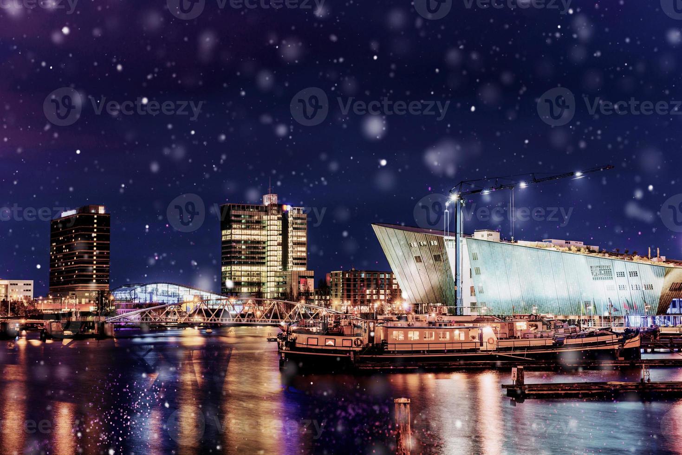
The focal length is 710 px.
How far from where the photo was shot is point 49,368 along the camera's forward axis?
77312 millimetres

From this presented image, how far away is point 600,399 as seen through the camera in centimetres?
4541

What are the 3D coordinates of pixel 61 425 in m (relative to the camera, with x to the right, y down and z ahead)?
(-15.91, 11.27, 40.53)

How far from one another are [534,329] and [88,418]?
4404 cm

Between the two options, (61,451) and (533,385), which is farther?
(533,385)

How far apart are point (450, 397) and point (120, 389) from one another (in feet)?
87.9

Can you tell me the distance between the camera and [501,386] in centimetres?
5306

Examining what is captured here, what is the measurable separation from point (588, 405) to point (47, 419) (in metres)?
32.8

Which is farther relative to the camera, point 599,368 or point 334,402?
point 599,368

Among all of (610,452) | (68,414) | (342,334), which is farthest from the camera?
(342,334)

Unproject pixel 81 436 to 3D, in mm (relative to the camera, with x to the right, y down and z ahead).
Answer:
(-13566, 10889, 37156)

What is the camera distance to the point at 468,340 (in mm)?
65438

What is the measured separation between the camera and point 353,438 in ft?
119

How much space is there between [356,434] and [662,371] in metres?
37.9

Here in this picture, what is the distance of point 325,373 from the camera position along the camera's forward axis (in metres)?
64.1

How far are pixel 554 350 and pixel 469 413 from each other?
83.4 feet

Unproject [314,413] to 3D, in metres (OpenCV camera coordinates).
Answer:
(-1.63, 11.44, 43.81)

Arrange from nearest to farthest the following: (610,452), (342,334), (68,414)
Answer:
(610,452)
(68,414)
(342,334)

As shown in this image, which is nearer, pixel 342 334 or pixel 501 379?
pixel 501 379

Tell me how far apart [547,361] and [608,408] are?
22.2m

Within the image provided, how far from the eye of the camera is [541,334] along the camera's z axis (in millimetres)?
69250

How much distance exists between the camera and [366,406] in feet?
150

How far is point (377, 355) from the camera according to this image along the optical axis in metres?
63.9
